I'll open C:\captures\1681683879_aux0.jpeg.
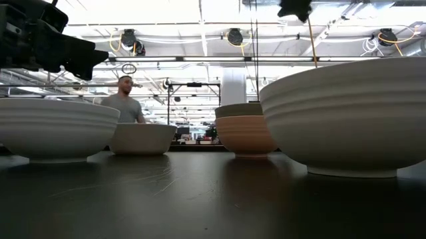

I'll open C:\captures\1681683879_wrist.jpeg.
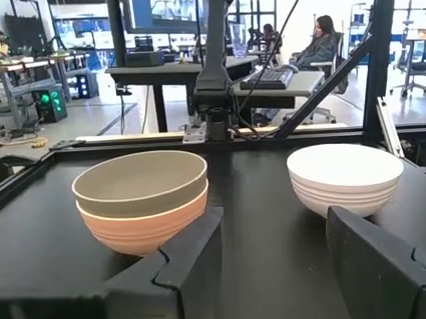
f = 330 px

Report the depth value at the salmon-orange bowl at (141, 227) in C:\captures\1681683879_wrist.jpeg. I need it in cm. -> 33.6 centimetres
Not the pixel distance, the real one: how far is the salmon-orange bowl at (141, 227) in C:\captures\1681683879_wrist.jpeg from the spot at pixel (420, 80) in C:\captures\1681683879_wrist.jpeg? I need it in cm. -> 553.7 centimetres
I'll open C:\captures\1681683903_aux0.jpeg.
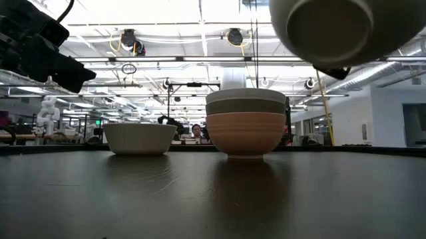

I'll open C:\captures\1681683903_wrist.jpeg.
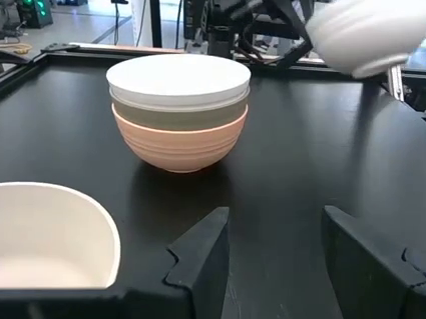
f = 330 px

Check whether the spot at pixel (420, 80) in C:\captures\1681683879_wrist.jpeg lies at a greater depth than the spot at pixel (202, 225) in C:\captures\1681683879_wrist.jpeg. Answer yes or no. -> Yes
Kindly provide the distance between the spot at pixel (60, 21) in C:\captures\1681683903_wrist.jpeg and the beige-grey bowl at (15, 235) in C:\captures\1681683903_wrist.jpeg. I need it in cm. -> 558.2 centimetres
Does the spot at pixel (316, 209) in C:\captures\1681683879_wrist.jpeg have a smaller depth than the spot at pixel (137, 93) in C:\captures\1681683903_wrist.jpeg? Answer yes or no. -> No
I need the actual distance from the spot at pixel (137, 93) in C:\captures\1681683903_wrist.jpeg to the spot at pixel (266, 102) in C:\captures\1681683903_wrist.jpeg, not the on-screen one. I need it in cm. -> 34.3 centimetres
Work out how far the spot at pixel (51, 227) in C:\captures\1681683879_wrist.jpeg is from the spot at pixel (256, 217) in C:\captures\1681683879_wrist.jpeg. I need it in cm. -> 29.4 centimetres
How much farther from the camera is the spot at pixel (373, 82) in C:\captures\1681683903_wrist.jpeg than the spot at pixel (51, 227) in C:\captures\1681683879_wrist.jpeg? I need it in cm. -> 24.7 centimetres
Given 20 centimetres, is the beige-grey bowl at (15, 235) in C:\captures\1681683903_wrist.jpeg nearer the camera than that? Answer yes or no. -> No
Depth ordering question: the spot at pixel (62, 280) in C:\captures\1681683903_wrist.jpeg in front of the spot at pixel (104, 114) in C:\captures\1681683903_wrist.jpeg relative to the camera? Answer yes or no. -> Yes
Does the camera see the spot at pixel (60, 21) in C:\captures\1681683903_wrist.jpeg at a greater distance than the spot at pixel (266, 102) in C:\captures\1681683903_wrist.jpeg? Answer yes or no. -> Yes
